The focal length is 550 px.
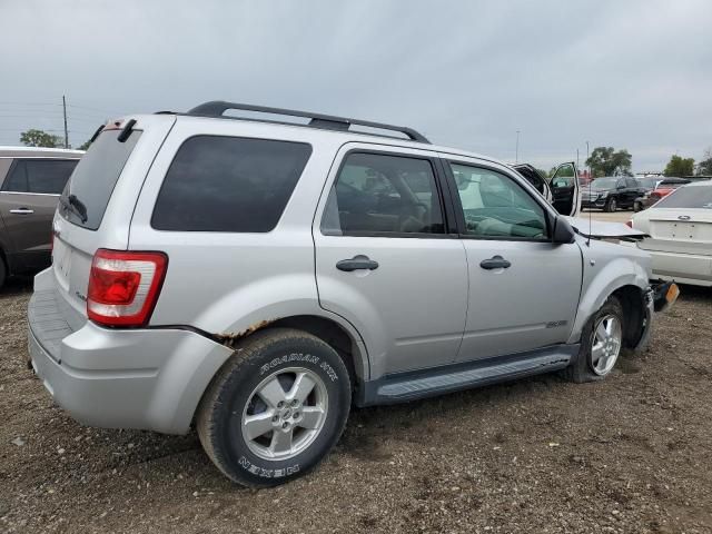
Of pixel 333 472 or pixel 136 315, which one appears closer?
pixel 136 315

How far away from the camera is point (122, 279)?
227cm

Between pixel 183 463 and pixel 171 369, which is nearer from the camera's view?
pixel 171 369

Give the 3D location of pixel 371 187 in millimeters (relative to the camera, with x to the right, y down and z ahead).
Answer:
(83, -440, 3055)

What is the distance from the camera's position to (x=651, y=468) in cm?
300

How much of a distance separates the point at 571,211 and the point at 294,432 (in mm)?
3040

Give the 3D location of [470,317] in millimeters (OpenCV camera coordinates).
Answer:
(680, 302, 3293)

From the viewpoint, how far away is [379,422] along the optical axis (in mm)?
3500

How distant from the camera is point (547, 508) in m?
2.63

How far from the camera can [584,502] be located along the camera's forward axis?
268cm

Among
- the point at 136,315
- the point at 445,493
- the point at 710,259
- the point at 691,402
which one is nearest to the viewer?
the point at 136,315

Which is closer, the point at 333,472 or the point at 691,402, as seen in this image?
the point at 333,472

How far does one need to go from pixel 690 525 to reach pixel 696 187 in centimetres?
583

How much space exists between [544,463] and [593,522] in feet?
1.69

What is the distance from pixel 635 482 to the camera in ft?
9.39

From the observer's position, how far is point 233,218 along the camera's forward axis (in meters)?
2.54

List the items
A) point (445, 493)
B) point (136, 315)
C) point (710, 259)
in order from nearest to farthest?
point (136, 315) → point (445, 493) → point (710, 259)

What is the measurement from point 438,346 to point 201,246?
4.99ft

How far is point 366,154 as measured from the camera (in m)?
3.04

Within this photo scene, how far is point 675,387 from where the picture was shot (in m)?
4.17

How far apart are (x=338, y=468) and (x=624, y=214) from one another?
937 inches

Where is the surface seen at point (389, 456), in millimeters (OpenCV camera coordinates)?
(188, 1053, 3064)

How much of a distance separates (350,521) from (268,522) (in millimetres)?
371
